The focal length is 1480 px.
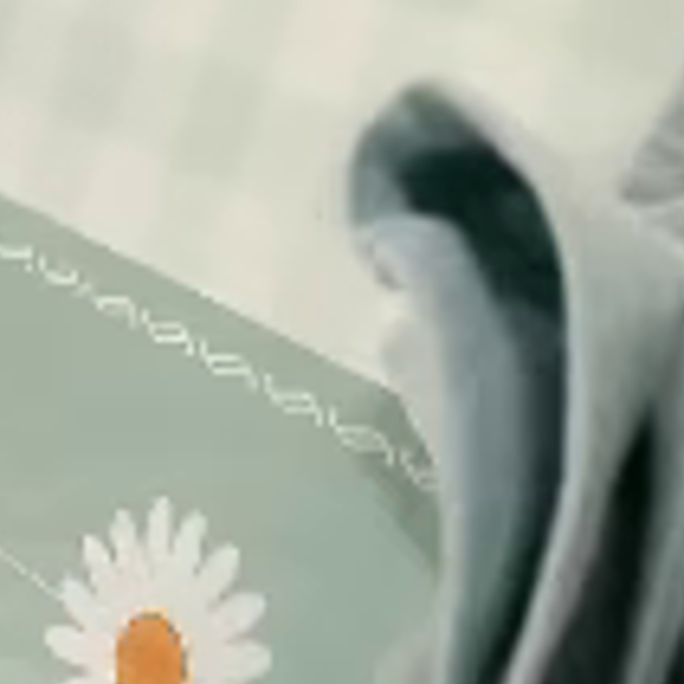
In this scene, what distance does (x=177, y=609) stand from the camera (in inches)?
23.10

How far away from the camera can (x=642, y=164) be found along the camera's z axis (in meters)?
0.475

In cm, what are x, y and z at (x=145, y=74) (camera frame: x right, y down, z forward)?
(-8.2, -11.1, 64.5)

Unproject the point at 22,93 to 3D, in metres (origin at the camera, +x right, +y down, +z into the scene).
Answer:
(-0.144, -0.111, 0.699)

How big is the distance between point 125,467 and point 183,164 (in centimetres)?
12.7

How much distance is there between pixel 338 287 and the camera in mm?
559

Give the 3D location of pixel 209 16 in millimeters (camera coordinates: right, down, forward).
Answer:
(-53, -130, 625)

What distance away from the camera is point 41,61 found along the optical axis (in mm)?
692

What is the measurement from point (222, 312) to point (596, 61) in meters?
0.181

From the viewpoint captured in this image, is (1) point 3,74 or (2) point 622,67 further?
(1) point 3,74

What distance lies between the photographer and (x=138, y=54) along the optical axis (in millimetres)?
651

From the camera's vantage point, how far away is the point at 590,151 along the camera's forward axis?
1.625 feet

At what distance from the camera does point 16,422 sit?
2.194ft

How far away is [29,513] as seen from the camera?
0.654 meters

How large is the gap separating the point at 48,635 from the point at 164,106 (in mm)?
230

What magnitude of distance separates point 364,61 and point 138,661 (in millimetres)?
252

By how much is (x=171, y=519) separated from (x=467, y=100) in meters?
0.203

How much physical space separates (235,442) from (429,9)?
0.575 feet

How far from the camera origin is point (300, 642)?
543mm
